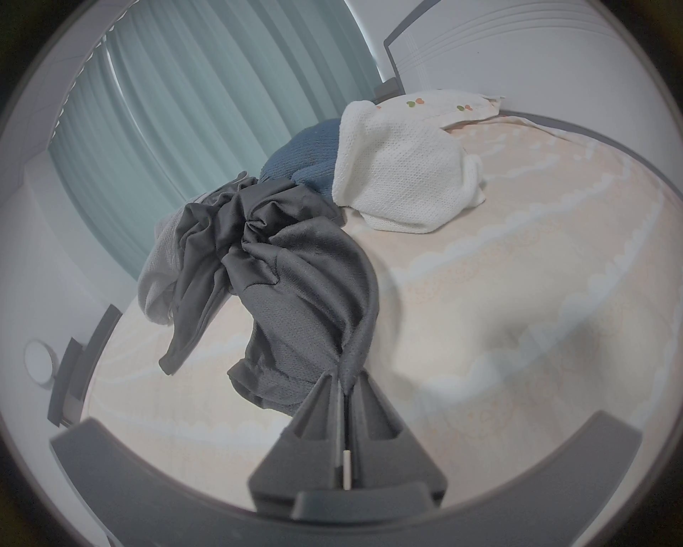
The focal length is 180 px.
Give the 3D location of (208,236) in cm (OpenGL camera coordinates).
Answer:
(-17.0, 4.8, -20.3)

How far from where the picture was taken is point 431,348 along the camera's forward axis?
8.1 centimetres

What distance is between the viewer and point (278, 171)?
23.1cm

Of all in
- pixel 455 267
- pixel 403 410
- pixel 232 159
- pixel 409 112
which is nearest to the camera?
pixel 403 410

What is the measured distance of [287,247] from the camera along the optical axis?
0.17m

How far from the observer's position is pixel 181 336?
16.4cm

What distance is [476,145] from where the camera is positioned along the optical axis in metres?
0.22

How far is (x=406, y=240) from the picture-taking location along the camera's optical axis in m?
0.14

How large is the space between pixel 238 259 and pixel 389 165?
0.536ft

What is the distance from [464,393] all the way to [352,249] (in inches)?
4.11

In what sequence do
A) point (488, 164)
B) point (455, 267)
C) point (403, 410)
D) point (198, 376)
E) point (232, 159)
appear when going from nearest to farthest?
point (403, 410), point (455, 267), point (198, 376), point (488, 164), point (232, 159)

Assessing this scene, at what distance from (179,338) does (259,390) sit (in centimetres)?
15.2

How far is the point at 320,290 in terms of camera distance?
11.6 cm

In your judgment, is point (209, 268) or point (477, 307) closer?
point (477, 307)

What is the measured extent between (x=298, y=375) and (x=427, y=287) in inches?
3.59

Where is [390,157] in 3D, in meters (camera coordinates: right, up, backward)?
(0.036, 0.085, -0.118)

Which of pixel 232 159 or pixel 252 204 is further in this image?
pixel 232 159

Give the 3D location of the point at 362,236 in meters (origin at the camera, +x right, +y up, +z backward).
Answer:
(0.020, 0.035, -0.168)

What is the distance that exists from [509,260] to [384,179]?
10.4 centimetres

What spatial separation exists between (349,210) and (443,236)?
122 mm

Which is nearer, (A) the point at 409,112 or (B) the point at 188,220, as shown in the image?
(B) the point at 188,220

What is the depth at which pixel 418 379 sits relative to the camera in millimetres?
74

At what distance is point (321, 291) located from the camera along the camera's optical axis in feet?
0.38
